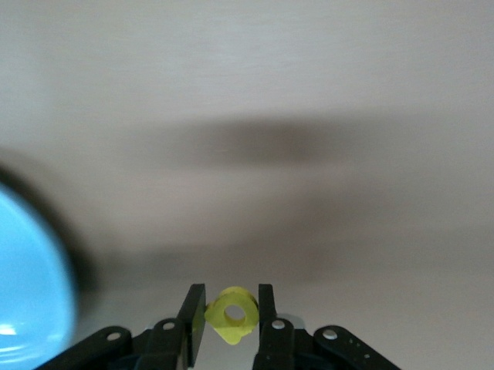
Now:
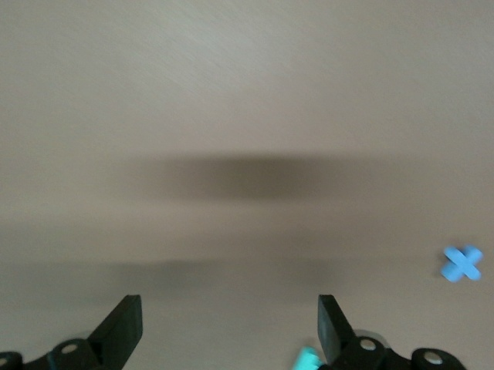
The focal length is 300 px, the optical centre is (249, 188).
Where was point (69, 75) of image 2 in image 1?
[234, 235]
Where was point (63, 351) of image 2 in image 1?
on the gripper
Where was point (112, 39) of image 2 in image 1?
[271, 207]
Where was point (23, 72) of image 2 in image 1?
[197, 235]
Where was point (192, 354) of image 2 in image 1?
out of view
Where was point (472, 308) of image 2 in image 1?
out of view
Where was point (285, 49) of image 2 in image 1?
[425, 205]
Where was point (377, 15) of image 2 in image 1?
out of view
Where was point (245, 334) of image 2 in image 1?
out of view
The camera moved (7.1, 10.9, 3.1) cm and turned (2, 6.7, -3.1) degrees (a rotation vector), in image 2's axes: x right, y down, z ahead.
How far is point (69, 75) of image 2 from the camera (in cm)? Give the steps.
Match in image 1: (234, 235)
Lens distortion: small
With the camera's turn undone = (234, 235) rotated by (-2, -6.7, 3.1) degrees = (195, 245)
Parallax in y = 245 - 75 = 170 px
Pixels from centre = 245 - 188 = 57 px
Depth = (focal length · move down - pixels from centre · move ahead) / parallax = (300 · 10.9 - 57 · 3.1) / 170 = (3270 - 176.7) / 170 = 3093.3 / 170 = 18.2 cm
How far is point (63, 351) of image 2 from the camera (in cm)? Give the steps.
Match in image 1: it moves with the camera, so can't triangulate
Depth ≈ 10.1 cm
